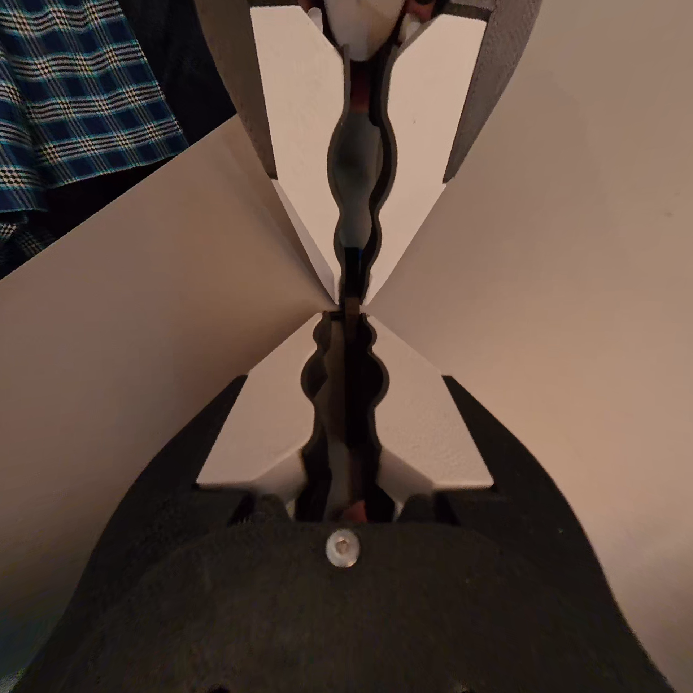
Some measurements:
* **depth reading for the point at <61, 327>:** 154 millimeters
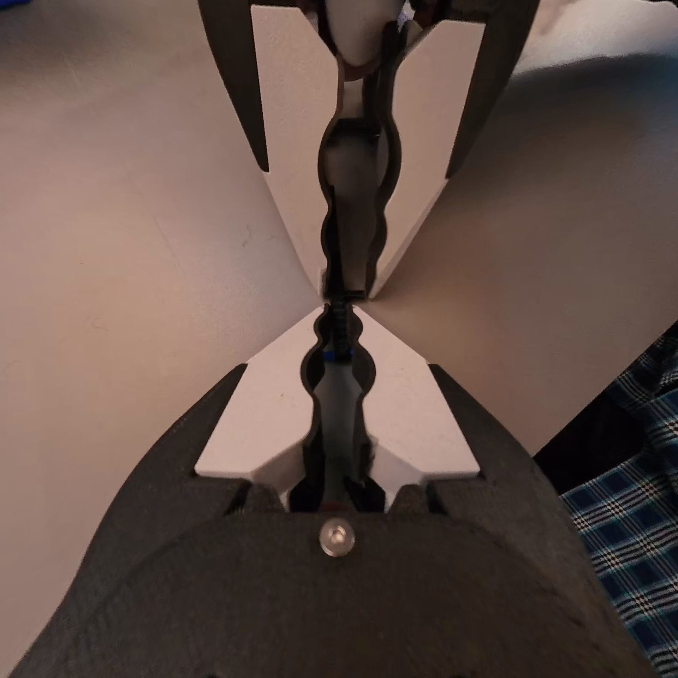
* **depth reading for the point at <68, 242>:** 155 millimeters
